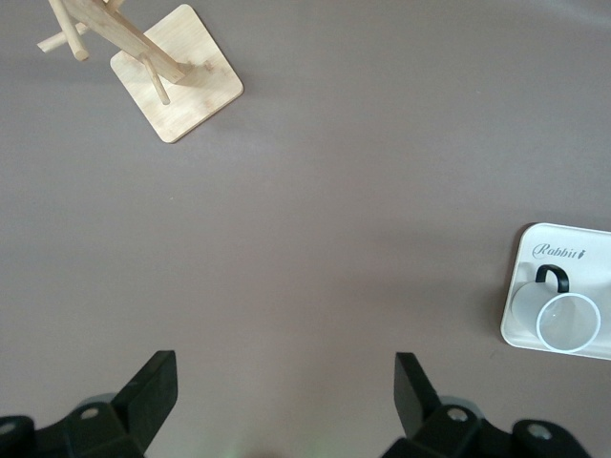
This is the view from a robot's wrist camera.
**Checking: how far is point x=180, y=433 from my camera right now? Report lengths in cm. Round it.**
69 centimeters

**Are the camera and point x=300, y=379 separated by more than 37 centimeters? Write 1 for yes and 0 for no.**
1

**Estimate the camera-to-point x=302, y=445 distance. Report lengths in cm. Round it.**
69 centimeters

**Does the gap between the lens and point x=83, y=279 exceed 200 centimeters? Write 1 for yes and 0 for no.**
0

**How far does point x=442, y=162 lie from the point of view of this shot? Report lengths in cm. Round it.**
61 centimeters

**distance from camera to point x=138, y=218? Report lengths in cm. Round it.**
63 centimeters

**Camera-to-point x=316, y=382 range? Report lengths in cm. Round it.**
67 centimeters

